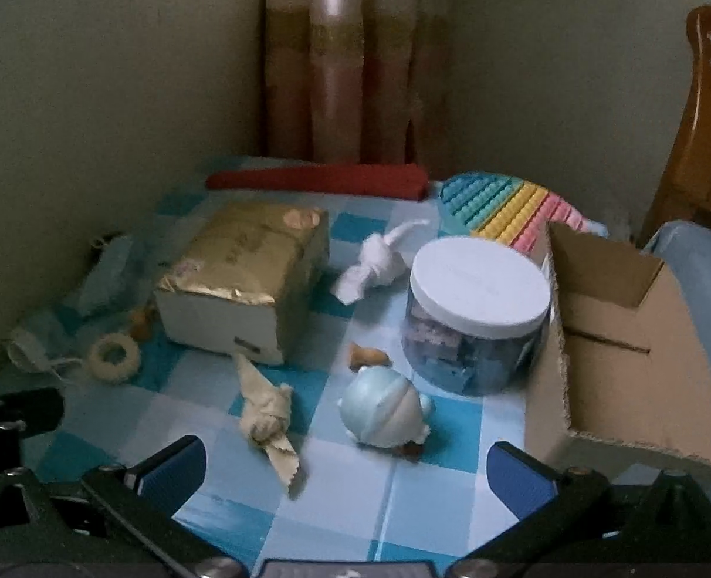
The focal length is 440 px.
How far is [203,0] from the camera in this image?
44.8cm

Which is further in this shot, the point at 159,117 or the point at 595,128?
the point at 595,128

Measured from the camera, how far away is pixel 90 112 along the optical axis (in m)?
0.338

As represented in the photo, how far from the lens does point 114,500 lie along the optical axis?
0.072 metres

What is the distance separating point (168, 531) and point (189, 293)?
225 millimetres

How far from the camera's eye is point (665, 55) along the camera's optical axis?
797mm

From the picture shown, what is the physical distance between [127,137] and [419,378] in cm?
38.2

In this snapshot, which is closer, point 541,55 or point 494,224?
point 494,224

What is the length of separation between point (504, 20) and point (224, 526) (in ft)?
3.834

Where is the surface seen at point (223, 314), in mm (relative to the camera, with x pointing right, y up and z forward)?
(-86, -16, 277)

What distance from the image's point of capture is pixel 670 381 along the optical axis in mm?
280

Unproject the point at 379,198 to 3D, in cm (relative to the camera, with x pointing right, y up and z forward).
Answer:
(2.9, 10.9, 51.3)

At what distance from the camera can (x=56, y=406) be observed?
0.480 feet

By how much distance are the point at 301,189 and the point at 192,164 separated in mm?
162

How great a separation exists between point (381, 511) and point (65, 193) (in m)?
0.375

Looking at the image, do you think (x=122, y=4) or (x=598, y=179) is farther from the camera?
(x=598, y=179)

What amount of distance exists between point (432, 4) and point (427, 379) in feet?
2.448

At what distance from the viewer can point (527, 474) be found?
0.356ft

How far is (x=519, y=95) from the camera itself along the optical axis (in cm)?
102.0

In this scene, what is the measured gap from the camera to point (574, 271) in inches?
14.59

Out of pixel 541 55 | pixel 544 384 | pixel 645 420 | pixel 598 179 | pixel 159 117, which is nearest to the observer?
pixel 544 384

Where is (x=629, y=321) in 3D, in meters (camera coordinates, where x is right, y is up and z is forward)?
(0.261, -0.024, 0.358)

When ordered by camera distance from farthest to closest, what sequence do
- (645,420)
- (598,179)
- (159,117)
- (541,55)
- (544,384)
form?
1. (598,179)
2. (541,55)
3. (159,117)
4. (645,420)
5. (544,384)
